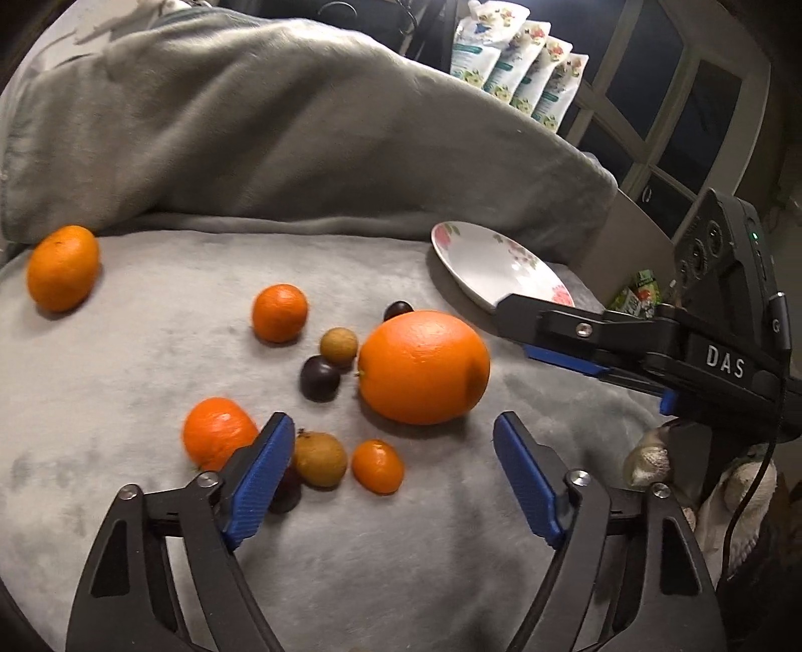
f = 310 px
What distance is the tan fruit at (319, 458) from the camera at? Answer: 5.0 in
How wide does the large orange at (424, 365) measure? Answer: 2.8 in
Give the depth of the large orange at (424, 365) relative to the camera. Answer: 5.7 in
